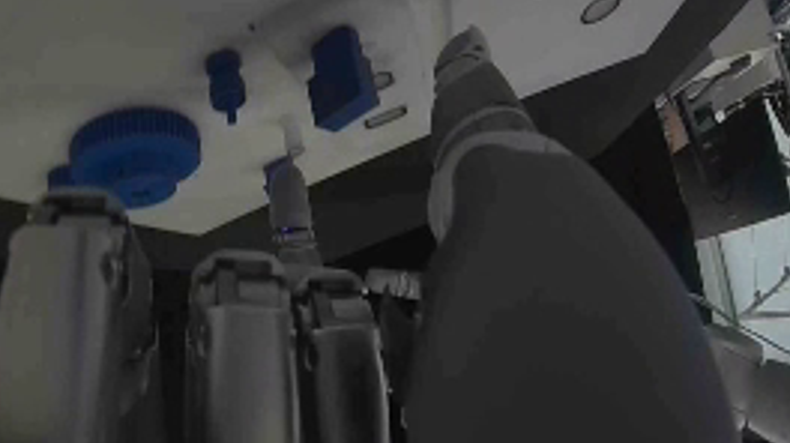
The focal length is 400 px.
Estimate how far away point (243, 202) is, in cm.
29.1
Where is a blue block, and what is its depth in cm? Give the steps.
Location: (342, 91)
Endpoints: (309, 85), (371, 72)
Size in the image = sqrt((371 - 309)**2 + (85 - 72)**2) = 63 px
Physical size ~ 2.2 cm
Depth = focal length * physical size / size in the image = 400 * 2.2 / 63 = 14.0 cm
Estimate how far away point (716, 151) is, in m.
1.250
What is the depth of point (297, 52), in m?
0.144
